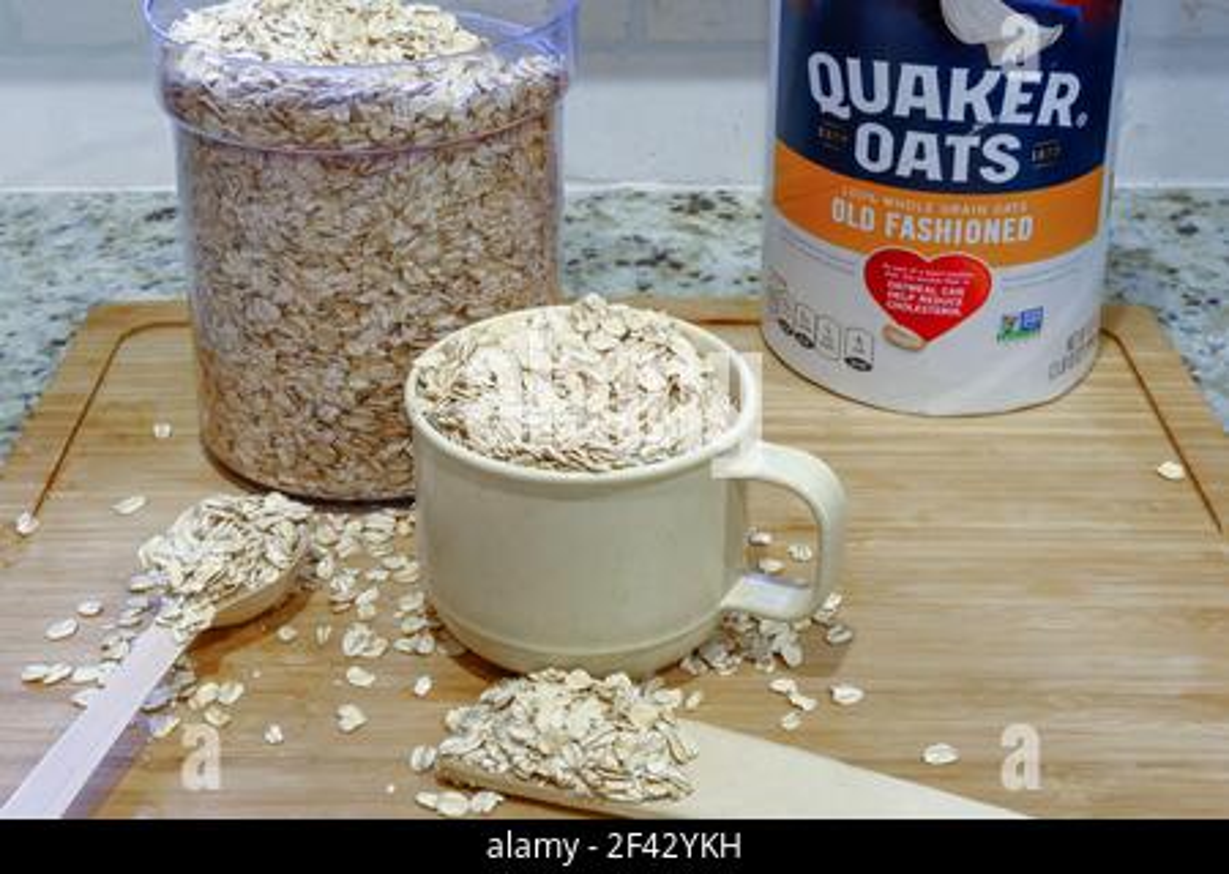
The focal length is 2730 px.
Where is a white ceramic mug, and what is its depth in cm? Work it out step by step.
Pixel: (610, 542)
Edges: (419, 553), (839, 525)
Apparent span = √((839 - 419)² + (553 - 525)²) = 421 px
Physical span ≈ 11.3 cm
Depth = focal length × physical span / apparent span = 2730 × 11.3 / 421 = 73.3 cm
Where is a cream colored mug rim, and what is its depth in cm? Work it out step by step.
Pixel: (610, 473)
Edges: (411, 419), (755, 416)
Apparent span = √((755 - 411)² + (419 - 416)²) = 344 px
Physical span ≈ 9.5 cm
Depth = focal length × physical span / apparent span = 2730 × 9.5 / 344 = 75.4 cm
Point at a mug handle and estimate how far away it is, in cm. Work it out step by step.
Pixel: (823, 514)
Edges: (790, 621), (793, 449)
Apparent span = √((793 - 790)² + (621 - 449)²) = 172 px
Physical span ≈ 4.6 cm
Depth = focal length × physical span / apparent span = 2730 × 4.6 / 172 = 73.0 cm
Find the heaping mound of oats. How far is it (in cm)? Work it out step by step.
Pixel: (580, 391)
Edges: (419, 389), (727, 391)
Apparent span = √((727 - 419)² + (391 - 389)²) = 308 px
Physical span ≈ 8.4 cm
Depth = focal length × physical span / apparent span = 2730 × 8.4 / 308 = 74.5 cm
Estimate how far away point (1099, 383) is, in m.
0.896
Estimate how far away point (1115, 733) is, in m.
0.725
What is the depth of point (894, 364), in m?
0.872
